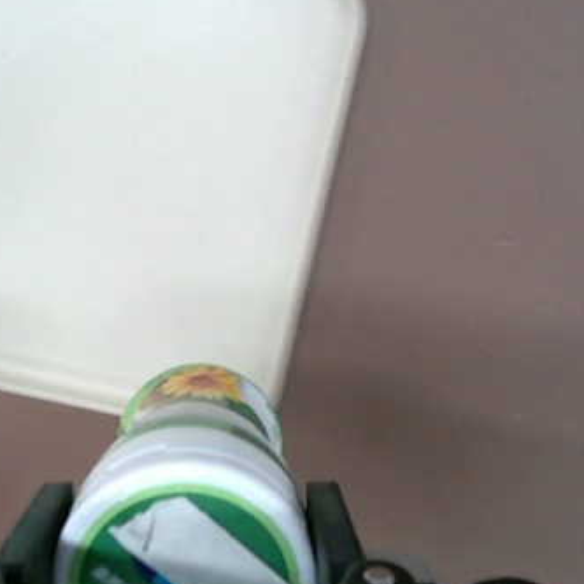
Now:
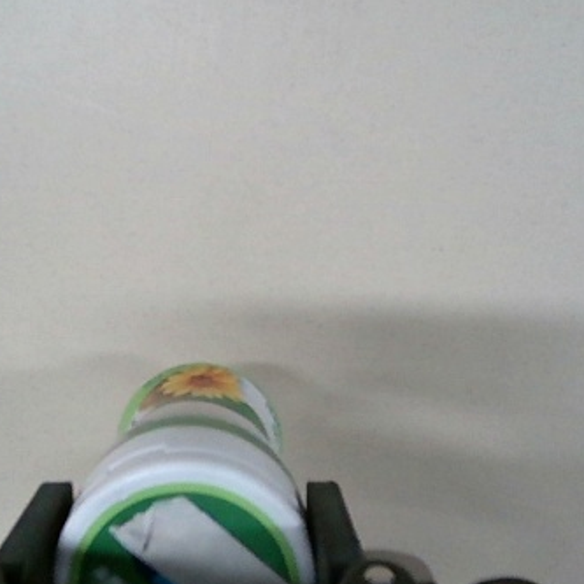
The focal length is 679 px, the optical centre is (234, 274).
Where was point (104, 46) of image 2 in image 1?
out of view
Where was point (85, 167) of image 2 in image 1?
out of view
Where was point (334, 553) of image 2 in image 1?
on the gripper
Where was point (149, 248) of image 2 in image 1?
out of view
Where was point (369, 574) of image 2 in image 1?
on the gripper
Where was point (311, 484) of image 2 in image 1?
on the gripper
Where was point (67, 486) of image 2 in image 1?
on the gripper
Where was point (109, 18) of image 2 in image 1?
out of view
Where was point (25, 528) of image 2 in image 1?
on the gripper
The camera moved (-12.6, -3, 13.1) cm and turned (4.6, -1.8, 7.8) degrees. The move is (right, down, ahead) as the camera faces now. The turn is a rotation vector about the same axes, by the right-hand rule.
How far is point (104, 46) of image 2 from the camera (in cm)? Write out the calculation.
In image 1: out of view, so can't triangulate
Depth ≈ 24.5 cm
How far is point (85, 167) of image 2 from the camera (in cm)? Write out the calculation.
In image 1: out of view, so can't triangulate
Depth ≈ 25.1 cm
